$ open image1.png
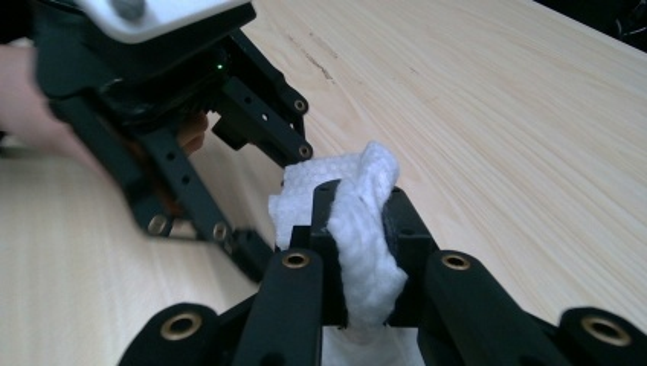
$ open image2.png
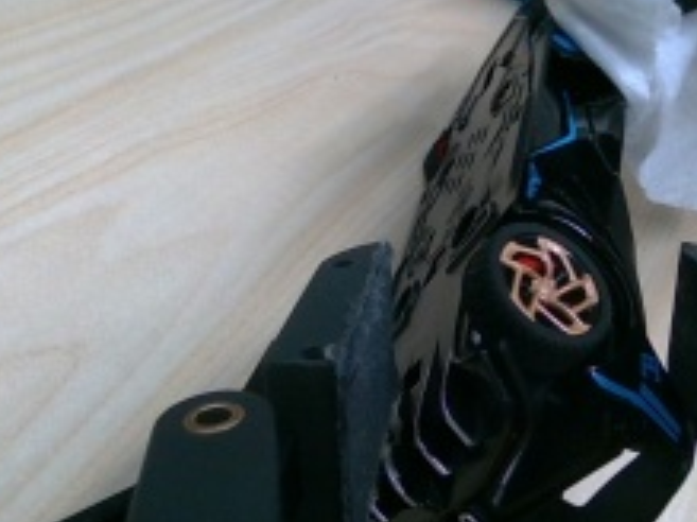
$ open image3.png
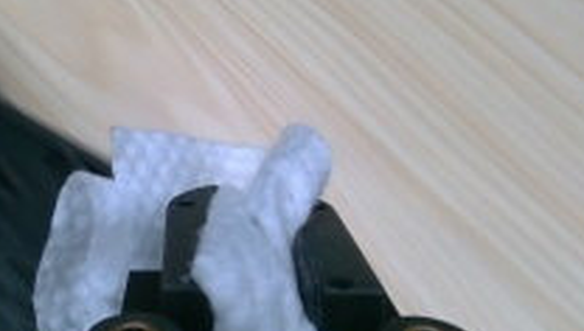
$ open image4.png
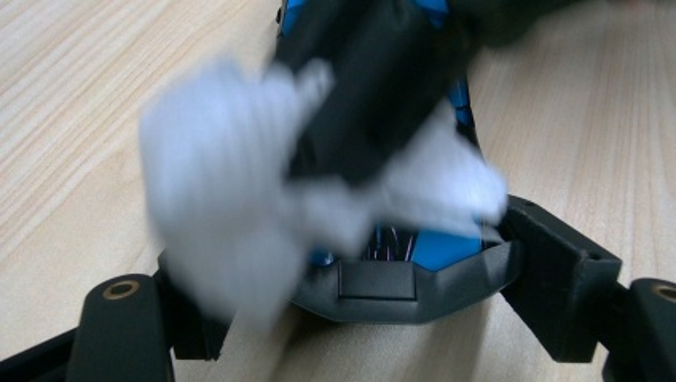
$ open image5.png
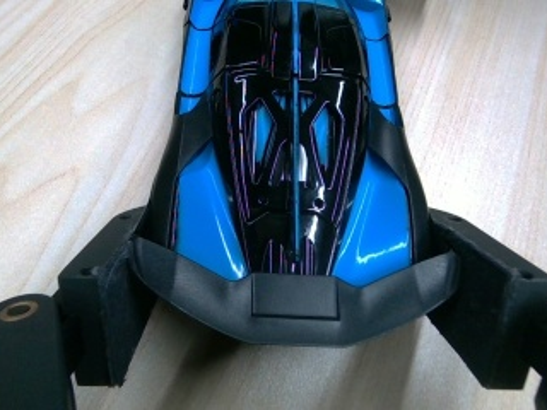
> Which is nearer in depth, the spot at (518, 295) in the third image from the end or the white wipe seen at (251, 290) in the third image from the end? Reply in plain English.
The white wipe seen at (251, 290) in the third image from the end is nearer the lens.
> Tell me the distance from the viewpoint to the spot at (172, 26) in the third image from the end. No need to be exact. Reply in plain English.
Maybe 194 mm.
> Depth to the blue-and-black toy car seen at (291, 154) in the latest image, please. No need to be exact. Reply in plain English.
80 mm from the camera.
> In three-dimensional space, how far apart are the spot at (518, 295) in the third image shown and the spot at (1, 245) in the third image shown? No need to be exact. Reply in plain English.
That's roughly 125 mm.
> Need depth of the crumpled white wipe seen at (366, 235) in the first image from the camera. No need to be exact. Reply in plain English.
It's 75 mm away.
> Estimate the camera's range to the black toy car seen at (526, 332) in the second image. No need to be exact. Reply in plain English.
Its depth is about 80 mm.
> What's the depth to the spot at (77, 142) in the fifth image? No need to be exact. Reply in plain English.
Depth: 119 mm.
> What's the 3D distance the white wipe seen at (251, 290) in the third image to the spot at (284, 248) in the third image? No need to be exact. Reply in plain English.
approx 11 mm
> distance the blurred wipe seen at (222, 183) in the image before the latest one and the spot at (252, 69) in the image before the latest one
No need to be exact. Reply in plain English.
Roughly 108 mm.
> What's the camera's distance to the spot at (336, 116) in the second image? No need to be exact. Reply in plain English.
210 mm.
